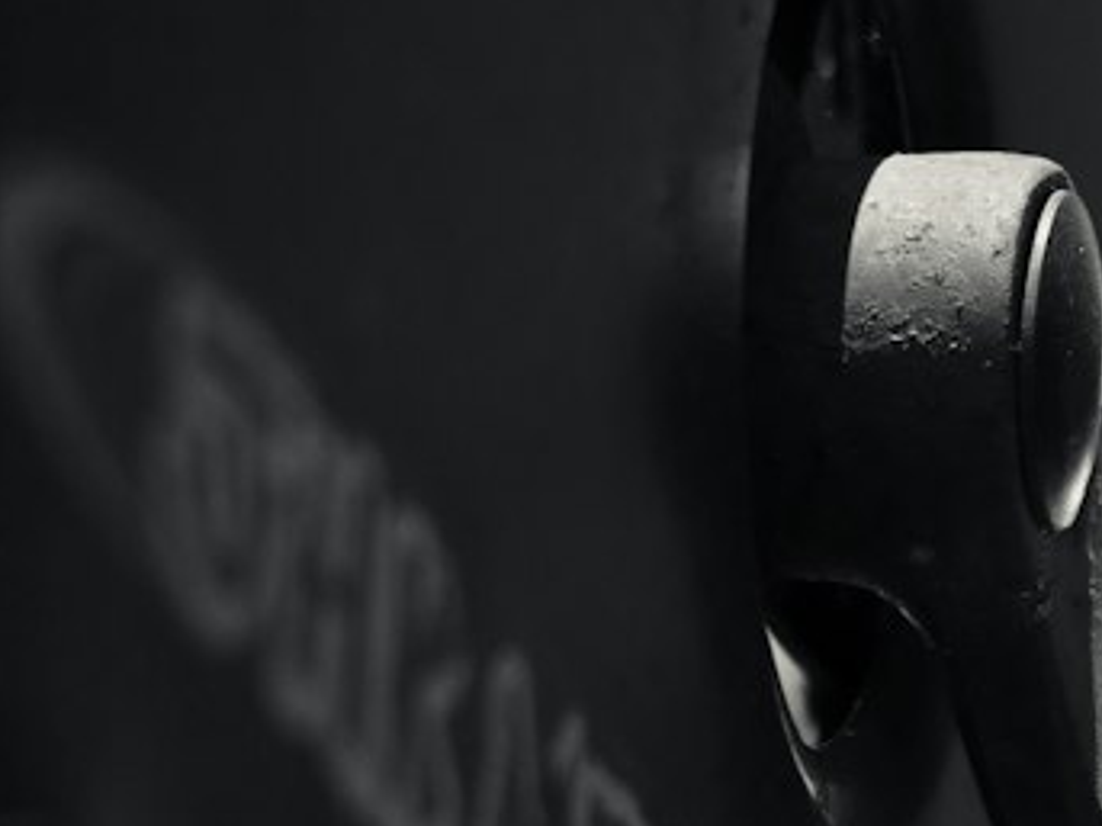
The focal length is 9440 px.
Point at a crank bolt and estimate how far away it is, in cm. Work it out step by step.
Pixel: (1061, 355)
Edge pixels: (1061, 188), (1061, 535)
Size in the image = 535 - 188 = 347 px
Physical size: about 2.4 cm
Depth = focal length * physical size / size in the image = 9440 * 2.4 / 347 = 65.3 cm
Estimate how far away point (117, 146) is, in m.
0.555
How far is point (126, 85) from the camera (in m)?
0.556
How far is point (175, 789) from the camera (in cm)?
56.6
